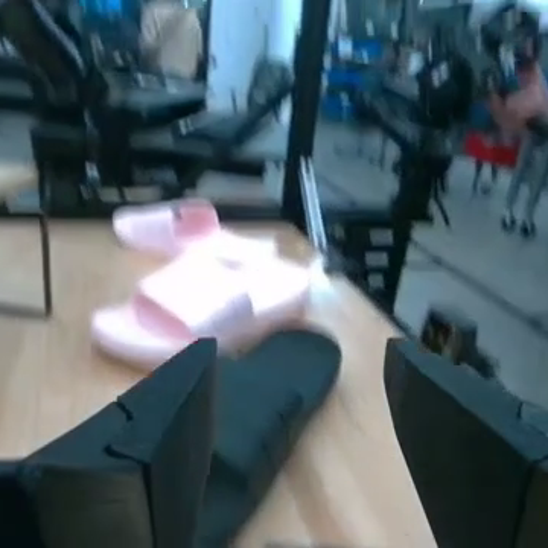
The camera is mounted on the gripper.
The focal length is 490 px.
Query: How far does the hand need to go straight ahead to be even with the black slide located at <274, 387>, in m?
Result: approximately 0.177 m
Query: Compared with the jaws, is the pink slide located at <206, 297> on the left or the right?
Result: left
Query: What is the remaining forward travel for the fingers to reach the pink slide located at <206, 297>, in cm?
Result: approximately 32.1 cm
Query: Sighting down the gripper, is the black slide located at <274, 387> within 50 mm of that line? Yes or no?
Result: no
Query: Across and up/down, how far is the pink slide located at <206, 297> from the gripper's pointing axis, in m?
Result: left 0.063 m, down 0.115 m
